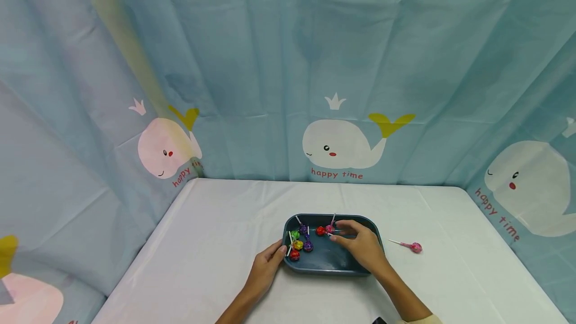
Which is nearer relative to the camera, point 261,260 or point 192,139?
point 261,260

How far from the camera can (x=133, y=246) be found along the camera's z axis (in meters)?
0.54

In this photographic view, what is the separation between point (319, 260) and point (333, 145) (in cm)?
36.6

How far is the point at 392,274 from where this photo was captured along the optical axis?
1.341 ft

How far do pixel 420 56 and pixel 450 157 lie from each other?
15.73 inches

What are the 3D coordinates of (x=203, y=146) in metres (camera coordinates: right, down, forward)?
(-0.301, -0.058, 0.698)

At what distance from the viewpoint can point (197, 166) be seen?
0.82 metres

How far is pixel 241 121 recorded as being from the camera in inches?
24.46

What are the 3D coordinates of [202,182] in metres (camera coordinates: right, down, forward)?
(-0.344, 0.084, 0.785)

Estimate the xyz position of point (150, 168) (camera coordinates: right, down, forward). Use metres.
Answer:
(-0.421, 0.020, 0.613)

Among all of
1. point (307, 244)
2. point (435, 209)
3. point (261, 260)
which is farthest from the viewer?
point (435, 209)

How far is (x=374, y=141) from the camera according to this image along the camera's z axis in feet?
2.04

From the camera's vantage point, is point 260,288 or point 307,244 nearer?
point 260,288

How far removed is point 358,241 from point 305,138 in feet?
1.19

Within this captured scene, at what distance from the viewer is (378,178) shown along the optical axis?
29.49 inches

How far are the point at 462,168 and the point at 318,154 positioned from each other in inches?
19.39

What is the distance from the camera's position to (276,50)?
491mm

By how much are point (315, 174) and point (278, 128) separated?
248mm

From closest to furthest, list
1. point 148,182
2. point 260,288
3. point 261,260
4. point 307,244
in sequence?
point 260,288
point 261,260
point 307,244
point 148,182

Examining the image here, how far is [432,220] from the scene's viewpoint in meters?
0.64

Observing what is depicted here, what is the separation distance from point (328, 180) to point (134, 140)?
23.85 inches

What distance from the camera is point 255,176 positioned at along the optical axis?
2.589 ft

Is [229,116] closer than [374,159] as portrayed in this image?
Yes
